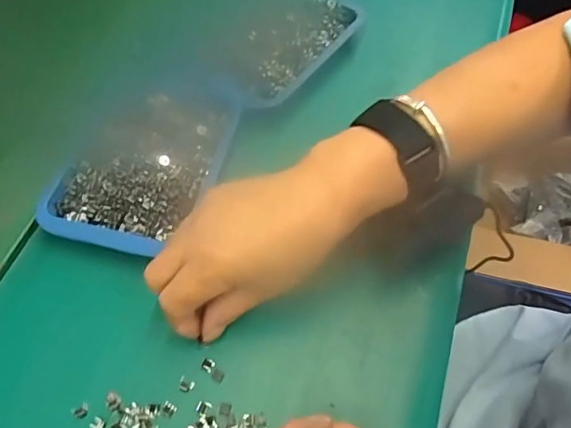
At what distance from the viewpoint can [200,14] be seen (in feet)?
3.982

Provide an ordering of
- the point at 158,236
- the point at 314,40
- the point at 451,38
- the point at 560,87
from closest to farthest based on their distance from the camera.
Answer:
the point at 560,87
the point at 158,236
the point at 314,40
the point at 451,38

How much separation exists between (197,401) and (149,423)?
3.0 cm

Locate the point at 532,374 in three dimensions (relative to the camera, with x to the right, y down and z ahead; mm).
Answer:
(210, 137, 426)

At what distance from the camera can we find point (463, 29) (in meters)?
1.080

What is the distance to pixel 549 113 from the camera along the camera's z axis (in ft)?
0.989

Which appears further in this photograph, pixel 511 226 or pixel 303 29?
pixel 511 226

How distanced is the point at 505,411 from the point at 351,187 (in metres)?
0.268

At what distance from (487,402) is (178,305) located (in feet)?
0.972

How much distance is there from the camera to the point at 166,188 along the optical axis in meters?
0.352

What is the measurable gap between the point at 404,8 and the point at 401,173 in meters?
0.902

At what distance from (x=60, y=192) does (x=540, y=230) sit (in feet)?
3.369

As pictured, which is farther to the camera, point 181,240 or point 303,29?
point 303,29

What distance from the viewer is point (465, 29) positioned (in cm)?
107.8

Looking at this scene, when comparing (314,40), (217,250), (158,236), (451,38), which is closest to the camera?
(217,250)

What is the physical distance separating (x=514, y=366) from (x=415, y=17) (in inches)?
33.75

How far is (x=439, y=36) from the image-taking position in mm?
1101

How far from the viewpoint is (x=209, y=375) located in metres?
0.308

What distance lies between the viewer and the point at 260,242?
10.50 inches

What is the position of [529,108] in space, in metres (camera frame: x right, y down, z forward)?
(0.145, -0.063, 0.297)

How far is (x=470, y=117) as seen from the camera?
291mm

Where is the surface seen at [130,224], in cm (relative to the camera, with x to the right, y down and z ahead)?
(-10.8, 0.7, 34.4)

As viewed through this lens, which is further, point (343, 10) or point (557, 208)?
point (557, 208)
